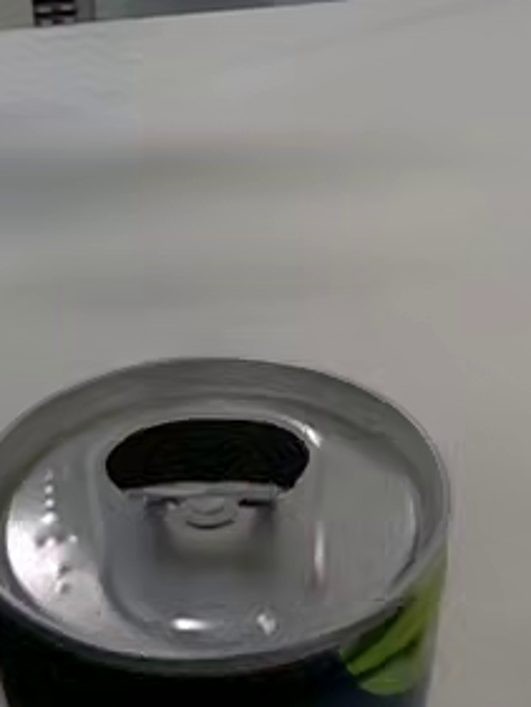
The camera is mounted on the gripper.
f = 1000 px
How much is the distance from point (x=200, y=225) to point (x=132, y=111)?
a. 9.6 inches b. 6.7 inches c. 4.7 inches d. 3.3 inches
b. 6.7 inches
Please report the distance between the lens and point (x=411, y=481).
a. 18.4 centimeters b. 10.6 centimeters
b. 10.6 centimeters
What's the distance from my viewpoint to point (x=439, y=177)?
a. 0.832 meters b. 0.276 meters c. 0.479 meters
c. 0.479 meters
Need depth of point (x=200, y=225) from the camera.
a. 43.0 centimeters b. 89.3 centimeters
a. 43.0 centimeters
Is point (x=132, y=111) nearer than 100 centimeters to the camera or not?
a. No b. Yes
b. Yes
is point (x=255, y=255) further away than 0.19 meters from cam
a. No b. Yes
b. Yes
